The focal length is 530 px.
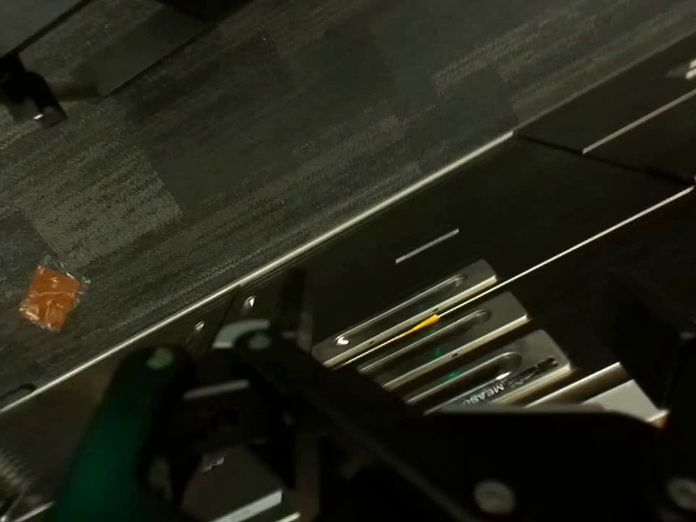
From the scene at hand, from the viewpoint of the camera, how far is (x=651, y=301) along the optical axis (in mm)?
134

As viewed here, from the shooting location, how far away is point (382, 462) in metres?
0.077

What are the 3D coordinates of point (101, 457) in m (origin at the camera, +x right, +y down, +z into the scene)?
(-0.038, 0.030, 0.083)

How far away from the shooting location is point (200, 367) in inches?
4.50

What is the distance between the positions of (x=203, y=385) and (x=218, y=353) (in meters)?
0.010

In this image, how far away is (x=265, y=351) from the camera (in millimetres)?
112

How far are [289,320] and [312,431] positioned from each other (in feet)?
0.125

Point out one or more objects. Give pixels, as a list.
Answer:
- orange packet (51, 298)

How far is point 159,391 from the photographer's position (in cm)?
9.8

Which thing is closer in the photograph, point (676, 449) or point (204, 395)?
point (676, 449)

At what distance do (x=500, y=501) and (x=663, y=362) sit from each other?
0.275 feet

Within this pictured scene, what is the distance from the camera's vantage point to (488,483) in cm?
6.8

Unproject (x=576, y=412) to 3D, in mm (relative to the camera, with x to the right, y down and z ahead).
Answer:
(41, 27, 95)

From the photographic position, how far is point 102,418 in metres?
0.091

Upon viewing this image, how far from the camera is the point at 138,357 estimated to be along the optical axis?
10.7 centimetres
